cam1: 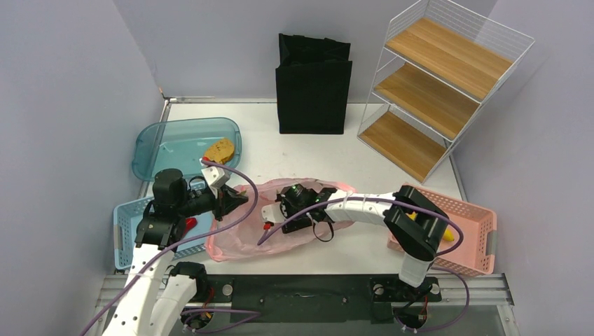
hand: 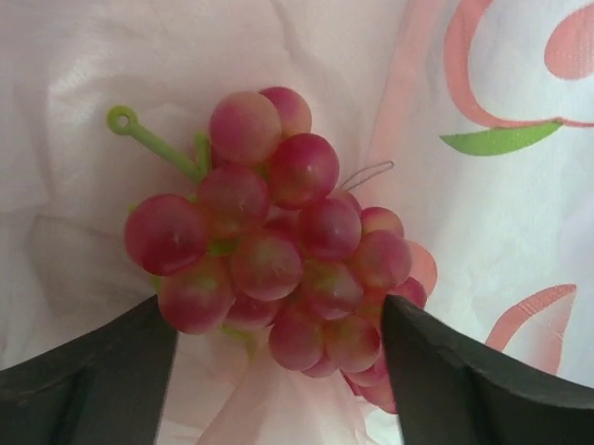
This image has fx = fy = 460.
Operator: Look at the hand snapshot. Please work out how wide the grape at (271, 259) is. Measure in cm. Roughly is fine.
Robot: 2
